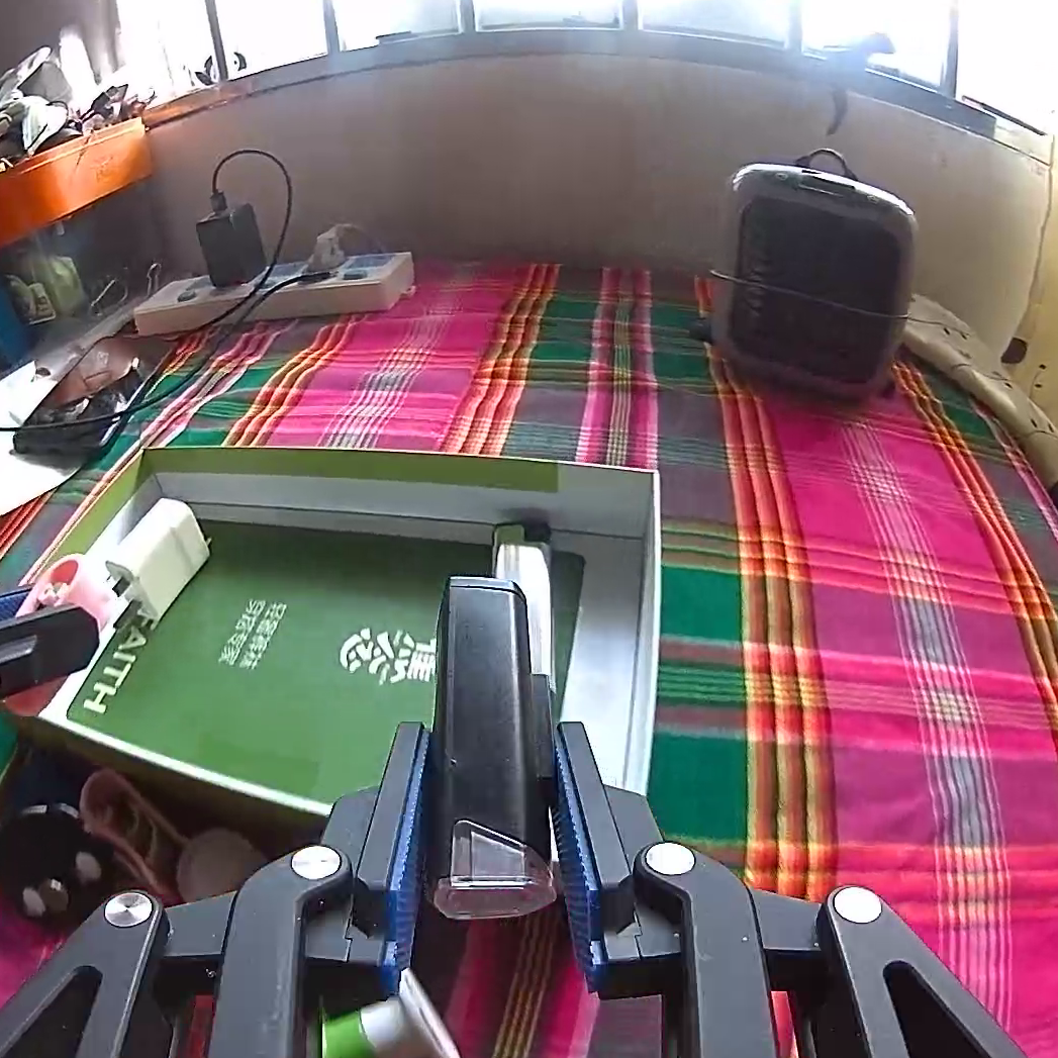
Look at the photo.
Question: Turn this picture through a half turn: is the black disc then on the left or right of it?
Answer: Right

Question: Splitting the photo down the middle, which half would be safe to throw away if the pink clip is needed, left or right?
Answer: Right

Question: In 'the long black block near 488,706 is ___ the camera than the white charger plug', which phrase, farther from or closer to, would make the sentence right?
Answer: Closer to

Question: To make space for a caption beside the black disc, away from the round white cap near 220,862, should the image be padded on the left or right edge?
Answer: Left

Question: Which of the white charger plug or the round white cap near 220,862 could the wrist camera touch with a shorter straight move?
Answer: The round white cap

Question: Reading across the image the way English is read, which one comes earlier, the pink clip or the long black block near 488,706?
Answer: The pink clip

